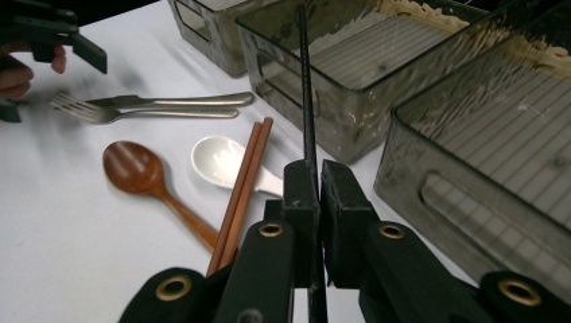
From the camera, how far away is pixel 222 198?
234 millimetres

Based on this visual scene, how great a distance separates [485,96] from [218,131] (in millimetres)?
244

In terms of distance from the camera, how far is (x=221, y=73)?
35.0 centimetres

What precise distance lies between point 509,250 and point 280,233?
0.460 ft

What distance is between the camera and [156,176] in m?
0.239

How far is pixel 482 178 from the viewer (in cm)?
13.5

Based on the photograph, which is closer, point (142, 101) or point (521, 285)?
point (521, 285)

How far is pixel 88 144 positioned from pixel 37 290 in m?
0.142

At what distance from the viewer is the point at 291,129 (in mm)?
274

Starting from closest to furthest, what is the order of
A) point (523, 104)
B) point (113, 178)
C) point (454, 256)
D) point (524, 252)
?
1. point (524, 252)
2. point (454, 256)
3. point (113, 178)
4. point (523, 104)

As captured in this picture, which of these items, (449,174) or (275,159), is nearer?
(449,174)

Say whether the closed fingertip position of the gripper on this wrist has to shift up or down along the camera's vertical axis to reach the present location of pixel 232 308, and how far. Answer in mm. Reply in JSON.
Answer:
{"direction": "down", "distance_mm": 17}

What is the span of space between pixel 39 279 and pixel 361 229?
0.244 metres

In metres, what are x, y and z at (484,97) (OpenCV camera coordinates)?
(0.177, -0.057, 0.258)

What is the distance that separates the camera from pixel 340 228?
2.84 inches

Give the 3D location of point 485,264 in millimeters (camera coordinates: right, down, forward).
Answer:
(112, 58, 162)

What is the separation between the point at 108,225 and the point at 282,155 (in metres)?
0.150

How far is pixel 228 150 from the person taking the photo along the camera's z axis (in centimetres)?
24.7

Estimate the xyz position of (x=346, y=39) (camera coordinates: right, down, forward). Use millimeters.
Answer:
(78, -154, 370)

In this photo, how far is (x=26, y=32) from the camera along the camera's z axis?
27.4 cm

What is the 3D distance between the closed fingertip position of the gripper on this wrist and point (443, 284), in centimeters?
6.5

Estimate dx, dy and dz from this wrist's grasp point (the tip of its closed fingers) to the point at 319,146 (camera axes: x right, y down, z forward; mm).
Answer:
(21, -20, 144)

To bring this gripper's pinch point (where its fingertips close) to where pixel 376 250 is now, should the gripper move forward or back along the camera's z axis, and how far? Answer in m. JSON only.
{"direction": "back", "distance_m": 0.049}

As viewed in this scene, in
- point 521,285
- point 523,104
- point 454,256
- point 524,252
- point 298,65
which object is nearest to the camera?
point 521,285

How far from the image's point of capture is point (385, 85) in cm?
19.5

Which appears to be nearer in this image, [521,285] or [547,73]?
[521,285]

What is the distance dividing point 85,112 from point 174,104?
100mm
